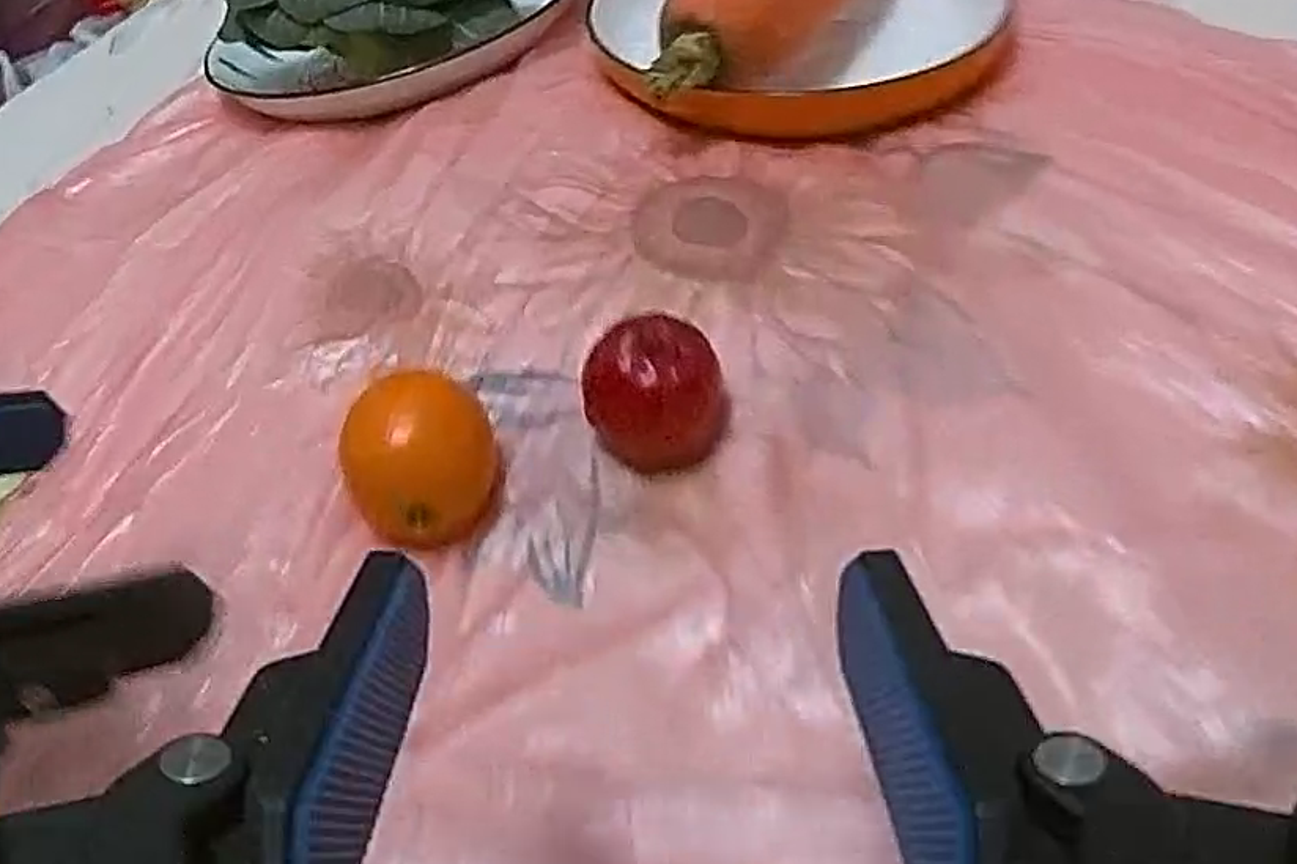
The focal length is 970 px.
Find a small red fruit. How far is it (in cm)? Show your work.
Position in the image: (655, 395)
Edge pixels: (636, 317), (670, 469)
Apparent size = √((670 − 636)² + (469 − 317)²) = 156 px
Actual size ≈ 3.7 cm
Distance = focal length × actual size ÷ apparent size = 970 × 3.7 ÷ 156 = 23.0 cm
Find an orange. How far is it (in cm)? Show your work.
Position in the image: (419, 460)
Edge pixels: (339, 458), (499, 458)
Apparent size = 499 − 339 = 160 px
Actual size ≈ 3.9 cm
Distance = focal length × actual size ÷ apparent size = 970 × 3.9 ÷ 160 = 23.6 cm
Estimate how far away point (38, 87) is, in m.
0.539
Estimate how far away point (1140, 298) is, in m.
0.240
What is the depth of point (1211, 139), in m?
0.282
